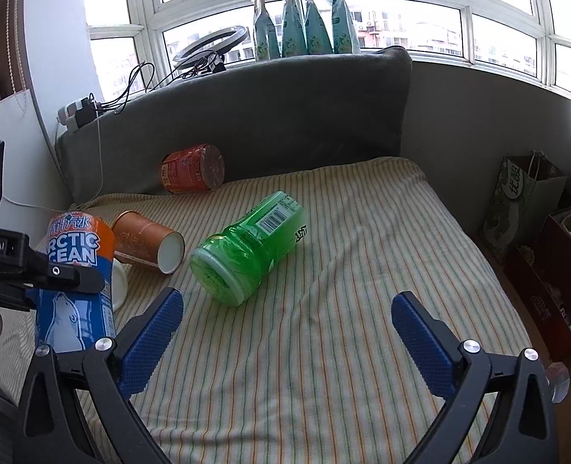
Q: How much more distant from the viewpoint is point <455, 135> than point <251, 308> in cm? Answer in JSON.
A: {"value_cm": 17.0}
Q: how far is point <283, 27> from point <251, 308> in real life
In cm, please. Answer in JSON.
A: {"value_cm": 58.7}
Q: Estimate the distance between the camera and point <431, 253>. In cm, please. Answer in JSON.
A: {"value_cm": 23.6}
Q: Depth of point <180, 80> from the viewer in cm? Answer in JSON.
A: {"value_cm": 39.9}
Q: Depth comparison between point <200, 262> and point <283, 27>: which is farther? Answer in JSON.
A: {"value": "point <283, 27>"}
